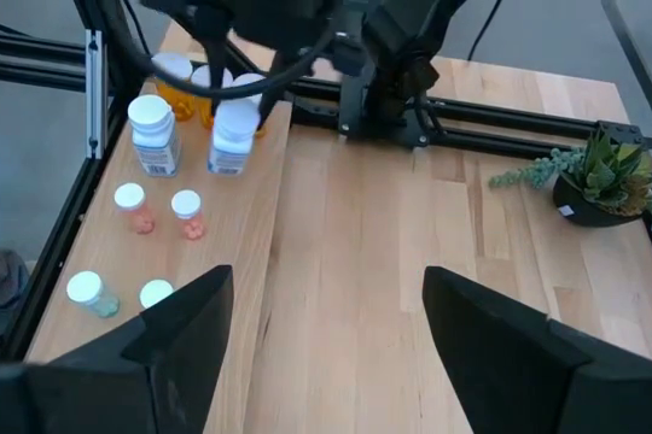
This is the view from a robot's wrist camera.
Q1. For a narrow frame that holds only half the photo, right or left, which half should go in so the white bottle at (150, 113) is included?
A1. left

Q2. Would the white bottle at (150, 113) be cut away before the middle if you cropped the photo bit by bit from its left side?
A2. yes

